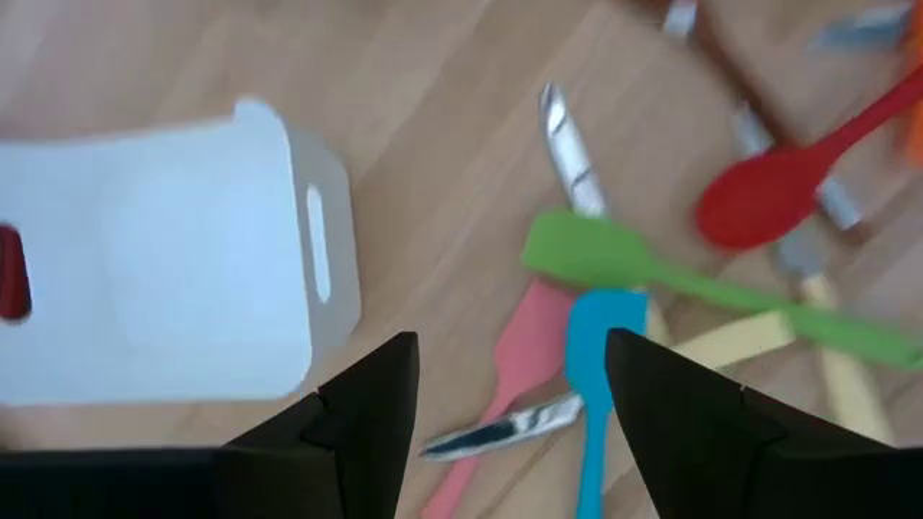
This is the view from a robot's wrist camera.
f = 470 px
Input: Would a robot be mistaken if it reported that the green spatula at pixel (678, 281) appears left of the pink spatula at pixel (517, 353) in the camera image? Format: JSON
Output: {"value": "yes"}
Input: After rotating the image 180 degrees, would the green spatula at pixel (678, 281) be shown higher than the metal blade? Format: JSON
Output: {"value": "no"}
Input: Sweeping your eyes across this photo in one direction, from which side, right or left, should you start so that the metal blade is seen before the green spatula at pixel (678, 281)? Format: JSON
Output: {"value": "left"}
